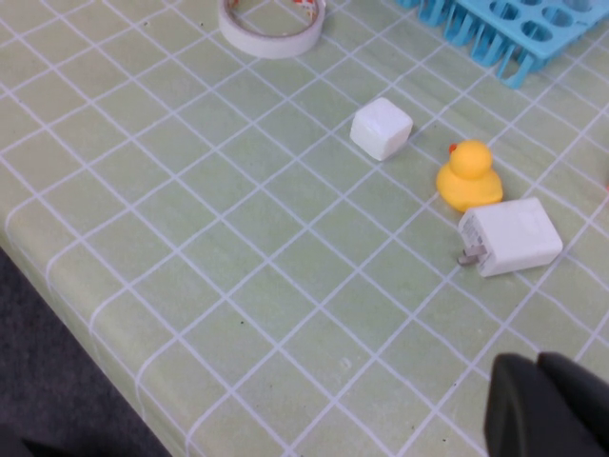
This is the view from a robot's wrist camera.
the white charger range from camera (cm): 40
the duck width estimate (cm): 4
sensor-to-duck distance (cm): 43
